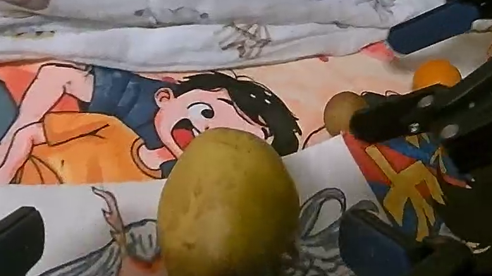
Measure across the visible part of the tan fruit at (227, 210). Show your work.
Real size ≈ 5.2 cm
Edge pixels: (158, 235), (295, 187)
Size in pixels = √((295 − 158)² + (235 − 187)²) = 145 px
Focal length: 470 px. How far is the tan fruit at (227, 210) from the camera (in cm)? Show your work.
Distance = focal length × real size ÷ size in pixels = 470 × 5.2 ÷ 145 = 16.9 cm
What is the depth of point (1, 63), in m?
0.252
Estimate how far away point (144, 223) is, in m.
0.201
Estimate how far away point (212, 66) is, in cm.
27.8
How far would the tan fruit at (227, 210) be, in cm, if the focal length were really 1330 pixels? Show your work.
Distance = focal length × real size ÷ size in pixels = 1330 × 5.2 ÷ 145 = 47.7 cm
